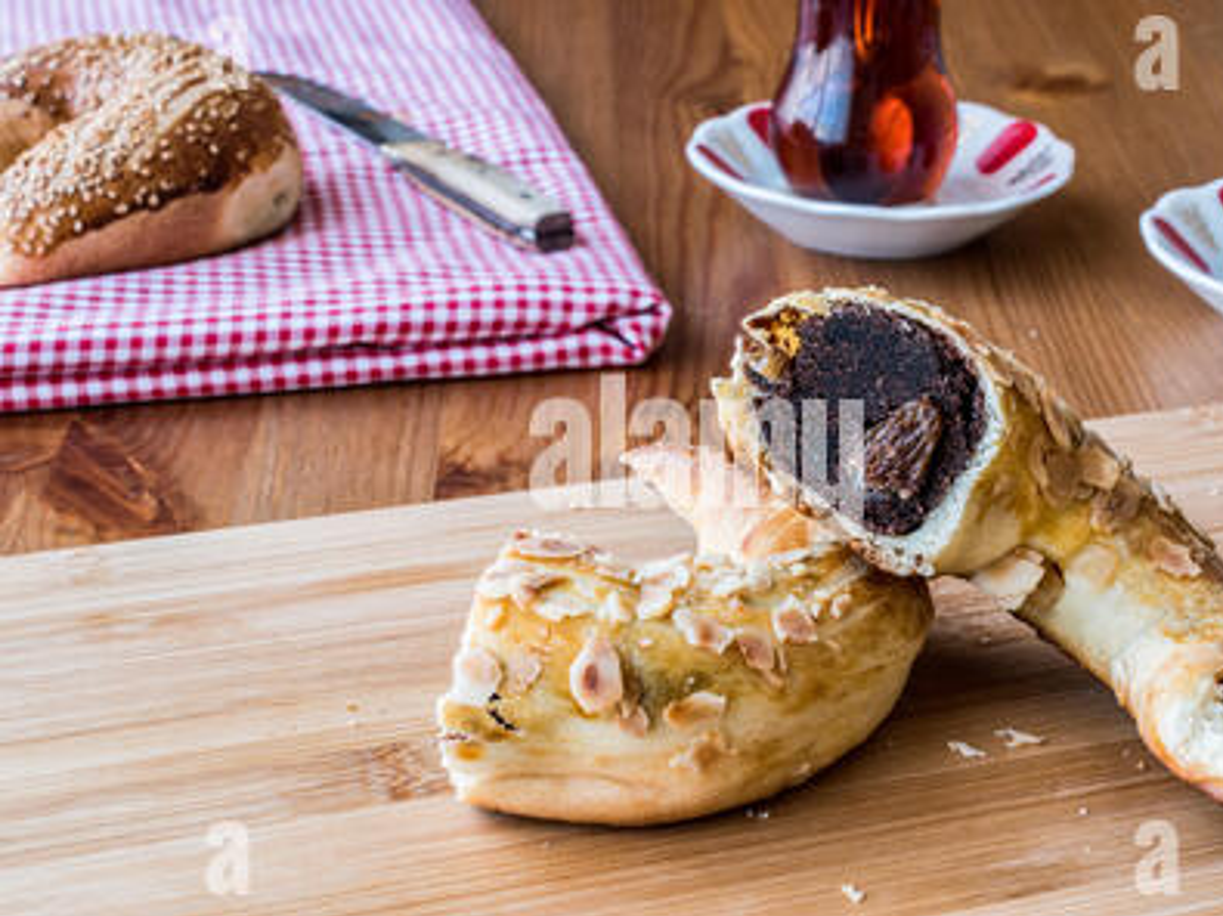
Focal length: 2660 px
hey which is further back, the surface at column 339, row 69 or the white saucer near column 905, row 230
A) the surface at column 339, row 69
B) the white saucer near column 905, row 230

A

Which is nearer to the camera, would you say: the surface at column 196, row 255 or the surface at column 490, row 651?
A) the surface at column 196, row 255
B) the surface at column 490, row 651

B

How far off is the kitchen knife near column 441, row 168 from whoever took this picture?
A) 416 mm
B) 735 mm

B

